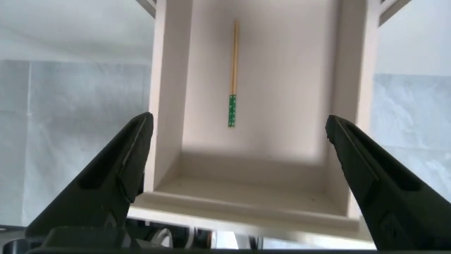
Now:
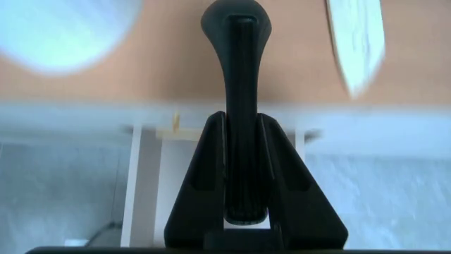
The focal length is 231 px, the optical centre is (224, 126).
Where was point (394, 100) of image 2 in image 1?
out of view
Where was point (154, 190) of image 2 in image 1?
[182, 91]
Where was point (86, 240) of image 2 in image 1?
hidden
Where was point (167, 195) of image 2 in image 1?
[196, 99]
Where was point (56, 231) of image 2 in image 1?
[89, 151]
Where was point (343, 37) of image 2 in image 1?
out of view
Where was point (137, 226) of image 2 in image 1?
[163, 122]
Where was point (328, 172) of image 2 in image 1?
[377, 97]
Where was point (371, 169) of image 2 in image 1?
[432, 95]
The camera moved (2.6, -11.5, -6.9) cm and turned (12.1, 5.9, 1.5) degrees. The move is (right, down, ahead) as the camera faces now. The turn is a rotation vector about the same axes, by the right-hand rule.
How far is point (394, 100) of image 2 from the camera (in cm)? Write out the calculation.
Match in image 1: out of view, so can't triangulate
Estimated depth ≈ 19.2 cm
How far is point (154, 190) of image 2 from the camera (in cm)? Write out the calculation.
Match in image 1: (182, 91)
Lens distortion: small
Corrected for the turn = (182, 91) rotated by (-12.1, -5.9, -1.5) degrees = (157, 141)
Shift in y = 141 − 190 = -49 px
Pixels from centre = 141 − 126 = 15 px
Depth = (focal length × move down − pixels from centre × move ahead) / shift = (231 × (-11.5) − 15 × (-6.9)) / (-49) = (-2656.5 − (-103.5)) / (-49) = -2553 / (-49) = 52.1 cm
